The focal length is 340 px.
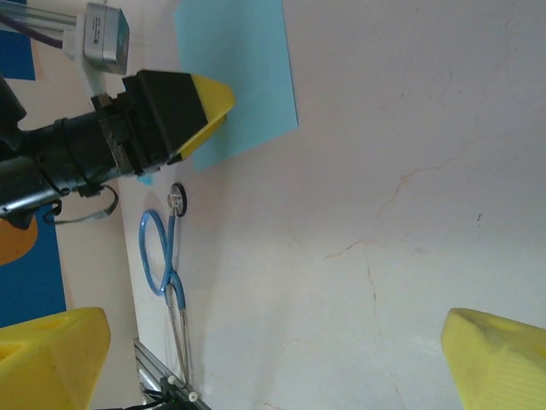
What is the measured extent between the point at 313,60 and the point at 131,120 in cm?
13.4

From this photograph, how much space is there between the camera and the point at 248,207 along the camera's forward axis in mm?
315

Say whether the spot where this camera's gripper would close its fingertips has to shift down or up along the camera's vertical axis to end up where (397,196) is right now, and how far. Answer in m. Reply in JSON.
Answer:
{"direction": "up", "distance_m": 0.038}

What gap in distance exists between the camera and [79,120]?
0.851ft

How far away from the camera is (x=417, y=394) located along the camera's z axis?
0.625 ft

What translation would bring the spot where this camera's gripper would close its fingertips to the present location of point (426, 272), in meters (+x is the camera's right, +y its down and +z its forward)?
(0.082, 0.003, 0.085)

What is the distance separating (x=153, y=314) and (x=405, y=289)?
21.70 inches

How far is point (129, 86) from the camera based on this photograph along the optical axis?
0.229 metres

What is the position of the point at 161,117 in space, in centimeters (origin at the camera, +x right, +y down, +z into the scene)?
(-7.6, -6.0, 23.1)

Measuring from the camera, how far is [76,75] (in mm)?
746

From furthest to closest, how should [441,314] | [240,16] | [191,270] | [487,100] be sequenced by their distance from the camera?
[191,270] > [240,16] > [441,314] > [487,100]

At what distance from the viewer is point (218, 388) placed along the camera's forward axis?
41.9 cm

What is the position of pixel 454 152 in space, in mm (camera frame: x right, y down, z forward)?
(88, -25, 161)

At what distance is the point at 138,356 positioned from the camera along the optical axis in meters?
0.763

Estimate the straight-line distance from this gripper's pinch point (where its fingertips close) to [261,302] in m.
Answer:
0.229

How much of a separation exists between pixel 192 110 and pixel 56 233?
2.040 feet

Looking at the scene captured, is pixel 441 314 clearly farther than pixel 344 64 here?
No

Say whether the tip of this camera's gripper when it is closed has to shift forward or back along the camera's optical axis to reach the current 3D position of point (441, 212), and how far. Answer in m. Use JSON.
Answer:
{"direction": "forward", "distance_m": 0.075}

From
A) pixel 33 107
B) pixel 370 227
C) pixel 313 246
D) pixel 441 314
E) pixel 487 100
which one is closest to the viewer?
pixel 487 100

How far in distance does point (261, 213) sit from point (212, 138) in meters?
0.113

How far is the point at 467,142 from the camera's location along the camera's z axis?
0.155m

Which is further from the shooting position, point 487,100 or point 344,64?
point 344,64

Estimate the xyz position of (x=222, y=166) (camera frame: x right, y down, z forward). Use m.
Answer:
(-0.051, -0.040, 0.349)

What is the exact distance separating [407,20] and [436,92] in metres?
0.043

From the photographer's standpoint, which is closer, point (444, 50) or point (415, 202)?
point (444, 50)

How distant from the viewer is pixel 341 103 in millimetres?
213

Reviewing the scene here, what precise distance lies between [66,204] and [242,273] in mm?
561
